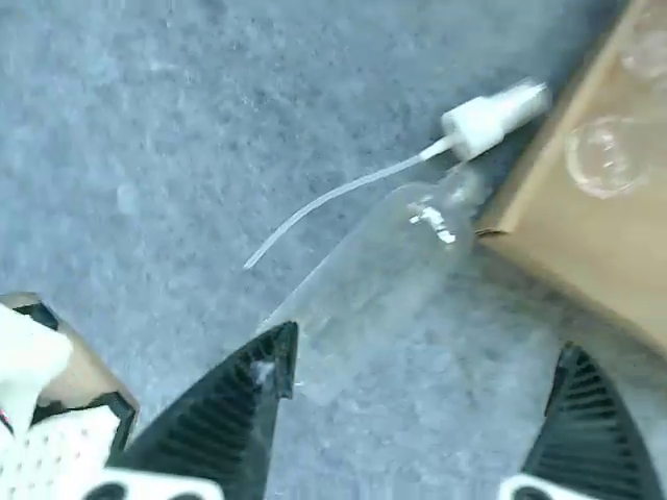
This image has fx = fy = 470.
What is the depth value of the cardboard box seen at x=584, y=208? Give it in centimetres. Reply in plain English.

The camera is separated from the cardboard box seen at x=584, y=208 by 20.9 cm.

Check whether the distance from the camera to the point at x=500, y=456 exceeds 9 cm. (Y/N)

Y.

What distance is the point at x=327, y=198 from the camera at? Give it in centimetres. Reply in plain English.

The distance from the camera to the point at x=327, y=198 is 21.4 cm.

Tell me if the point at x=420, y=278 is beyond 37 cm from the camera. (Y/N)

N.

